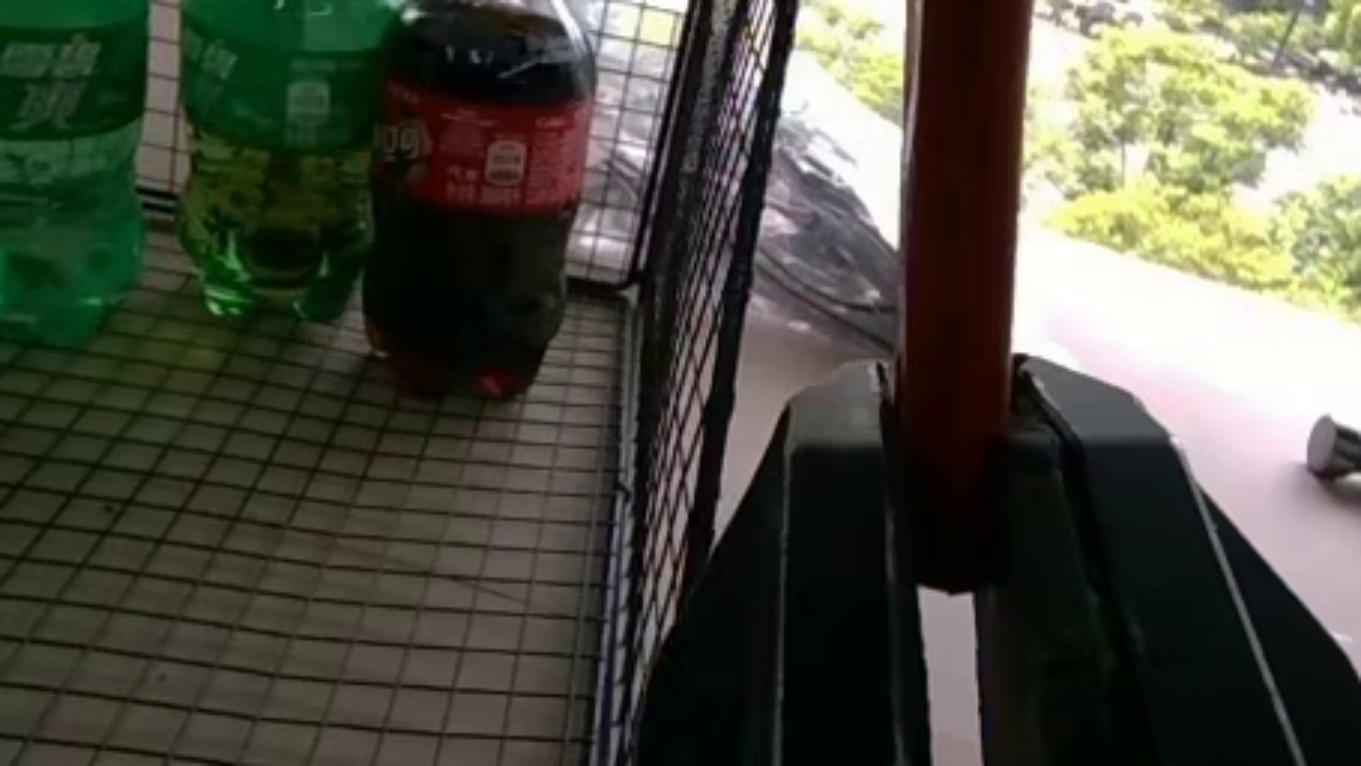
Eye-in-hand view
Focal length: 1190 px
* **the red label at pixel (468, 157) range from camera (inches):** 12.6
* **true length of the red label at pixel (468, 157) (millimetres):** 57
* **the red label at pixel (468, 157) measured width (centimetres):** 3.0
